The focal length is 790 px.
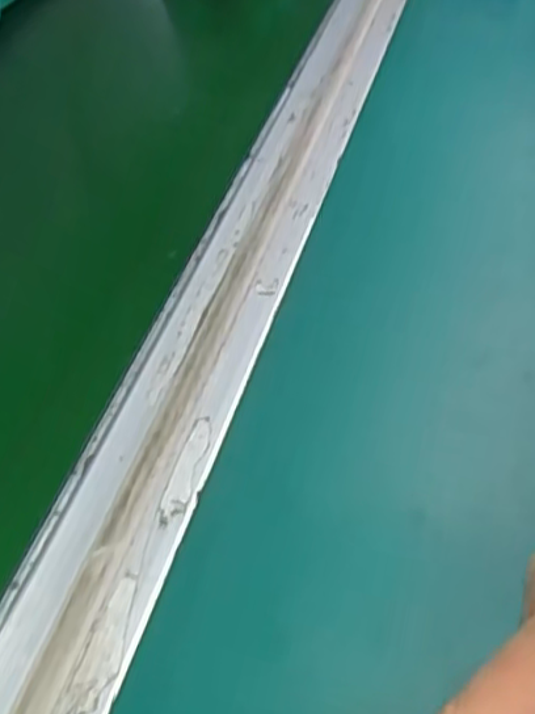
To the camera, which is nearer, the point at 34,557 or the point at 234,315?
the point at 34,557

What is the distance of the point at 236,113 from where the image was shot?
0.615 metres

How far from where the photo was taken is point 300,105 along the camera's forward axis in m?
0.383

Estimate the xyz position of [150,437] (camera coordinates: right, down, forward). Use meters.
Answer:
(-0.037, 0.025, 0.245)

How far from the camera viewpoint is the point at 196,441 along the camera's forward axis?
24.6 cm

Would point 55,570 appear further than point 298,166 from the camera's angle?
No

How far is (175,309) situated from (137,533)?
97mm

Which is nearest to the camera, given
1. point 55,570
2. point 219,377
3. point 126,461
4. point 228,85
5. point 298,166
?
point 55,570

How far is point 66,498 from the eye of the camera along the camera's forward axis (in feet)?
0.777

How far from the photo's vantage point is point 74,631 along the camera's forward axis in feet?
0.661

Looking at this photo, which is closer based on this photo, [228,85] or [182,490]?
[182,490]

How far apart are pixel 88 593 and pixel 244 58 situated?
0.451m

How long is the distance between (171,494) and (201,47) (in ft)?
1.369

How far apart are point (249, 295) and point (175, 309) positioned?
0.028 m

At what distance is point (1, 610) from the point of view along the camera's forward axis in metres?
0.213

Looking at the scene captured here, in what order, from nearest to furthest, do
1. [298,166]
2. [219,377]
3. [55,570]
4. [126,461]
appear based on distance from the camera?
1. [55,570]
2. [126,461]
3. [219,377]
4. [298,166]

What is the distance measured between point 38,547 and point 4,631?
27 millimetres

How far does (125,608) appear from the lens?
0.208 meters

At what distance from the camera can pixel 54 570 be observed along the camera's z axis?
215 millimetres

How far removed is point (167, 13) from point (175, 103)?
8.0cm

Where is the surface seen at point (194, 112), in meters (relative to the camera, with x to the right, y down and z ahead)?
(-0.058, -0.190, 0.618)

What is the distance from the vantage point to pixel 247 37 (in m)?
0.548

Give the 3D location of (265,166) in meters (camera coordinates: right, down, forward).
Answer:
(-0.002, -0.083, 0.350)
